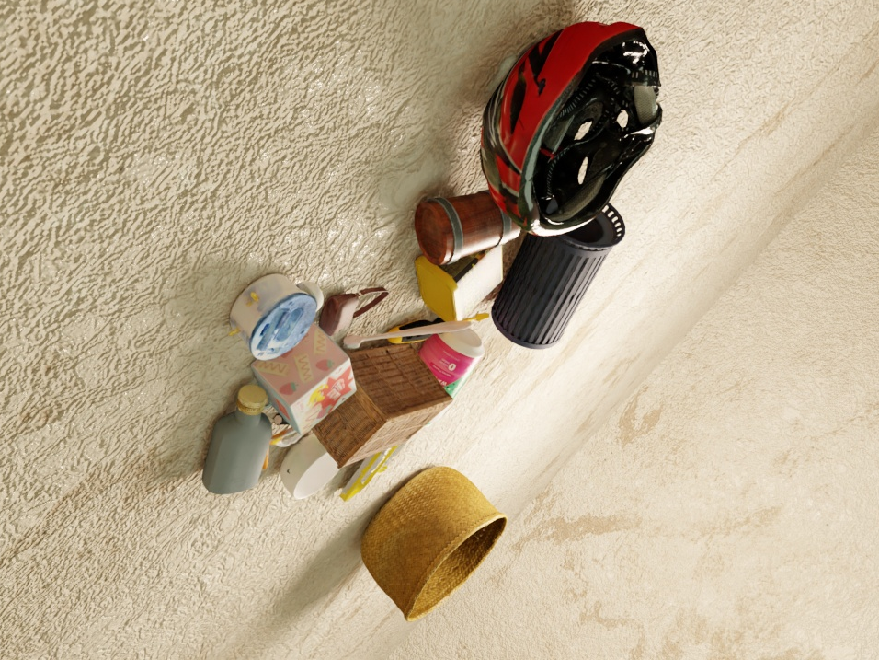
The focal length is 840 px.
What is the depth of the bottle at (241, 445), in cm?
104.6
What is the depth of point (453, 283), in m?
1.132
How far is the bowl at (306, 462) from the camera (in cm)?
125.3
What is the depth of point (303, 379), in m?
0.995
